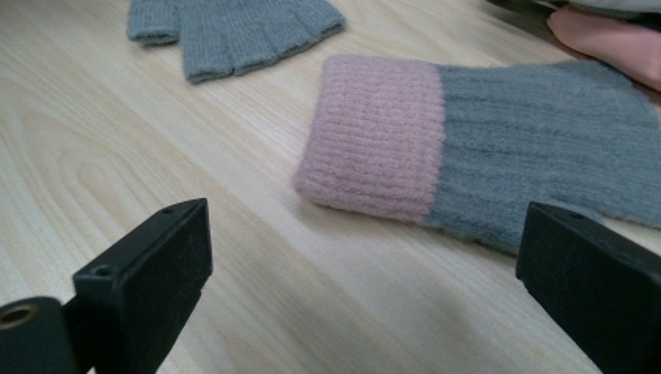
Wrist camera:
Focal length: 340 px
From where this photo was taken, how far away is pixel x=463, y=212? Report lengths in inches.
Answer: 5.0 inches.
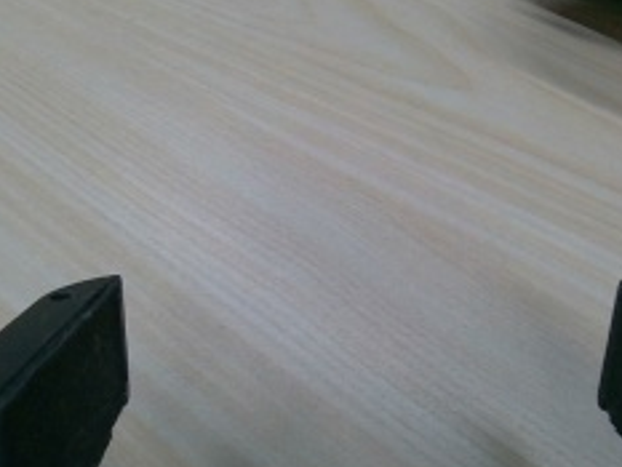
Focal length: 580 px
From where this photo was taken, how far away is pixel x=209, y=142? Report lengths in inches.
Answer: 6.5 inches.
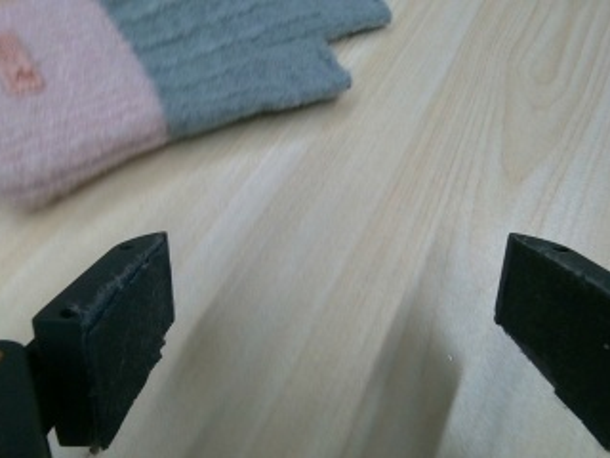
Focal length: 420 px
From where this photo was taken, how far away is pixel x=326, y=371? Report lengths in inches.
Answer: 4.4 inches.
